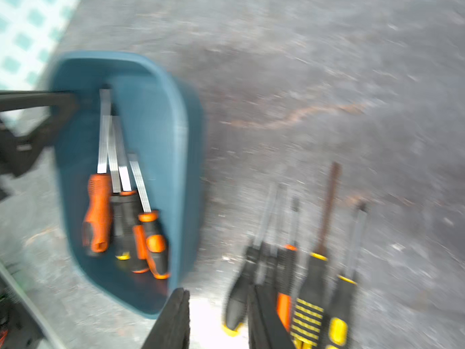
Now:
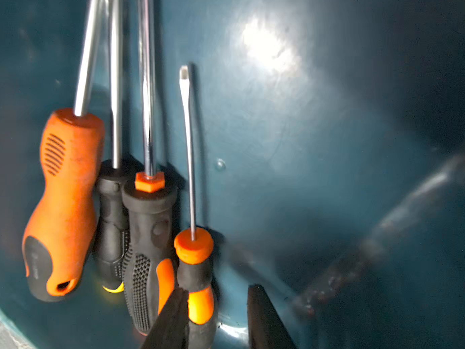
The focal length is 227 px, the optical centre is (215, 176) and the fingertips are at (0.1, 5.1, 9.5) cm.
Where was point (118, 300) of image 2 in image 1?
[124, 265]
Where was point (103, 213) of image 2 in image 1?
[113, 210]
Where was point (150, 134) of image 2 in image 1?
[126, 174]
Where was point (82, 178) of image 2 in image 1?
[103, 194]
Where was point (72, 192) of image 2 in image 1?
[100, 200]
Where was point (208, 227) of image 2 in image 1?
[155, 206]
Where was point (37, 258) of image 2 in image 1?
[88, 231]
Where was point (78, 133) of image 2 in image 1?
[101, 178]
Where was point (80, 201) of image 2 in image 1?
[103, 204]
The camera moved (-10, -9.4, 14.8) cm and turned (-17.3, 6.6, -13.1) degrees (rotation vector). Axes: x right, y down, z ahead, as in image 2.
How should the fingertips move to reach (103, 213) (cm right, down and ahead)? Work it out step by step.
Same point in image 1: (113, 210)
Lens distortion: small
With the camera's turn undone = (113, 210) rotated by (17.3, -6.6, 13.1) degrees = (80, 112)
Disparity in y = 112 − 213 = -101 px
Pixels from centre = 112 − 176 = -64 px
Depth = (focal length × move down − pixels from centre × move ahead) ÷ disparity = (227 × (-9.4) − (-64) × 14.8) ÷ (-101) = (-2133.8 − (-947.2)) ÷ (-101) = -1186.6 ÷ (-101) = 11.7 cm
Right of the camera = (x − centre x) × depth ÷ focal length = (103 − 215) × 11.7 ÷ 227 = -5.8 cm
Down from the camera = (y − centre y) × depth ÷ focal length = (213 − 176) × 11.7 ÷ 227 = 1.9 cm
Offset = (right, down, depth) − fingertips = (-5.8, 1.9, 11.7) − (0.1, 5.1, 9.5) = (-5.9, -3.2, 2.2) cm
Would the fingertips close on that exact spot? no
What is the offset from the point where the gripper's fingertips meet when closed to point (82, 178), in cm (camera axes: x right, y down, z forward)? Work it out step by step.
Same point in image 1: (103, 194)
Lens distortion: small
With the camera's turn undone = (103, 194) rotated by (17.3, -6.6, 13.1) degrees = (70, 91)
Disparity in y = 91 − 178 = -87 px
Pixels from centre = 91 − 176 = -85 px
Depth = (focal length × move down − pixels from centre × move ahead) ÷ disparity = (227 × (-9.4) − (-85) × 14.8) ÷ (-87) = (-2133.8 − (-1258)) ÷ (-87) = -875.8 ÷ (-87) = 10.1 cm
Right of the camera = (x − centre x) × depth ÷ focal length = (82 − 215) × 10.1 ÷ 227 = -5.9 cm
Down from the camera = (y − centre y) × depth ÷ focal length = (178 − 176) × 10.1 ÷ 227 = 0.1 cm
Offset = (right, down, depth) − fingertips = (-5.9, 0.1, 10.1) − (0.1, 5.1, 9.5) = (-6.0, -5.0, 0.6) cm
Would the fingertips close on that exact spot? no
